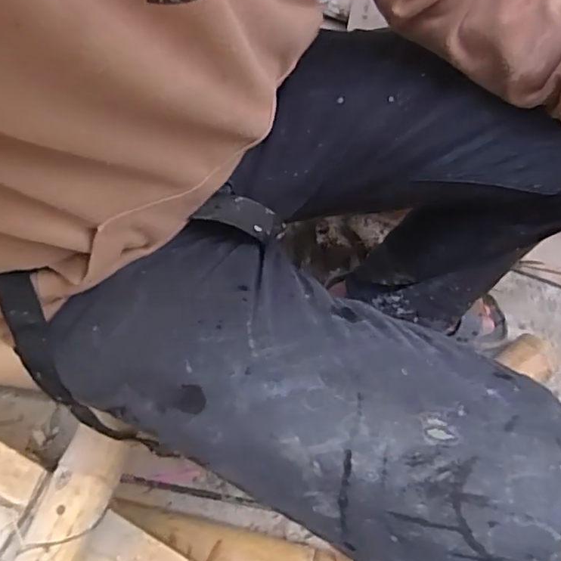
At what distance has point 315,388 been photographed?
31.8 centimetres

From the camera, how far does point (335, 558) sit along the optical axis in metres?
0.672

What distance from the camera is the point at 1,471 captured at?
54.2cm

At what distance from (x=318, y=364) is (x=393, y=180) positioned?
20.7 cm

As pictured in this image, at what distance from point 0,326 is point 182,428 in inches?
7.53

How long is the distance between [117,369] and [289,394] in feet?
0.412

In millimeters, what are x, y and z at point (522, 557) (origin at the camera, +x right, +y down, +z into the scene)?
(119, 134, 281)

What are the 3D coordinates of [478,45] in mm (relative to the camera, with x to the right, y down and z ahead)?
(136, -161, 361)

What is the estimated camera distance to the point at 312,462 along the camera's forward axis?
312 mm

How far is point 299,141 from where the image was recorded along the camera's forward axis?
0.456 meters

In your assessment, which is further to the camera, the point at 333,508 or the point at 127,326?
the point at 127,326

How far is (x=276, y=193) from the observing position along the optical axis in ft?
1.513

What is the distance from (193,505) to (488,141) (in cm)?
57.7

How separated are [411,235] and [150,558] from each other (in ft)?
1.366

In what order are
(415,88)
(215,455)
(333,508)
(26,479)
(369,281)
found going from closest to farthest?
(333,508), (215,455), (415,88), (26,479), (369,281)

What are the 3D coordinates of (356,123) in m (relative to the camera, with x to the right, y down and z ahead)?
(0.064, -0.130, 0.450)

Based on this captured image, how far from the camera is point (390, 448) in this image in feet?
0.971

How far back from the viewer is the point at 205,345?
353mm

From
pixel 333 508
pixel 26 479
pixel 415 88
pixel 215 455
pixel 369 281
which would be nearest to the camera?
pixel 333 508

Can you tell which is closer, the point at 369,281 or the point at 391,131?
the point at 391,131

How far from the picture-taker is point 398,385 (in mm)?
311

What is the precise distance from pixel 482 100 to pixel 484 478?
27.9 centimetres

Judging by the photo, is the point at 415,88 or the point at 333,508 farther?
the point at 415,88
